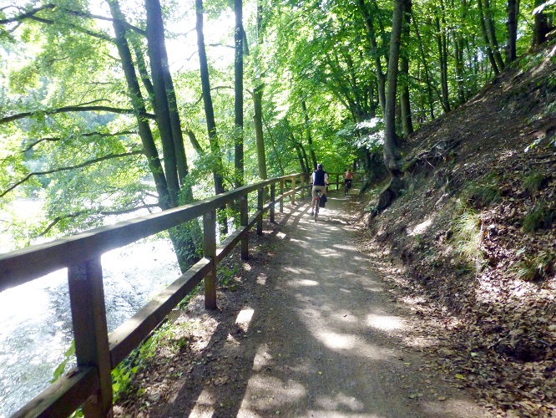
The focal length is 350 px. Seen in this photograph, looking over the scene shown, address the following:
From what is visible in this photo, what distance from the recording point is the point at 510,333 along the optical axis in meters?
3.33

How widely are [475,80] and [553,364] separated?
12513 millimetres

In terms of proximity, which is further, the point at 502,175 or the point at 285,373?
the point at 502,175

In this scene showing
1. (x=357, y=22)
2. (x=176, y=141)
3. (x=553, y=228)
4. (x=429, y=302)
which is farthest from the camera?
(x=357, y=22)

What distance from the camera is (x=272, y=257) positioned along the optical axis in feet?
21.9

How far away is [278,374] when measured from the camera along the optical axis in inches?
121

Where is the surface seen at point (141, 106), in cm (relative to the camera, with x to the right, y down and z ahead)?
(-358, -268, 921)

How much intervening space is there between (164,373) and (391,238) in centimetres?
552

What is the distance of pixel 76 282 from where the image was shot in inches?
70.2

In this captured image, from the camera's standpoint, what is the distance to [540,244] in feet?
12.8

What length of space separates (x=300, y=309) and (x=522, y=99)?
673cm

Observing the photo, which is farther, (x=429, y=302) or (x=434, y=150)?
(x=434, y=150)

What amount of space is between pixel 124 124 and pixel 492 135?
11083 millimetres

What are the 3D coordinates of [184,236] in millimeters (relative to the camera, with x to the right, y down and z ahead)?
(-2306, 672, 8703)

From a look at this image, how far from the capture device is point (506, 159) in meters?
5.69

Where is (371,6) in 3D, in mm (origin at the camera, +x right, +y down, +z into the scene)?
(2911, -6331, 10984)

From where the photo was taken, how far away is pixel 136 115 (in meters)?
9.44

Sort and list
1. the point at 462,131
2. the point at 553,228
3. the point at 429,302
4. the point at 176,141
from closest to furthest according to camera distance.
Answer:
1. the point at 553,228
2. the point at 429,302
3. the point at 462,131
4. the point at 176,141

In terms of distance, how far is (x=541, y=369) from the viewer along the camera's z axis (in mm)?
2883

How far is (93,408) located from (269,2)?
47.2 feet

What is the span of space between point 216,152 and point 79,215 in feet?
14.7

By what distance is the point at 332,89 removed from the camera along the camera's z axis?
15.6 m

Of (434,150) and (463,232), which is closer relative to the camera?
(463,232)
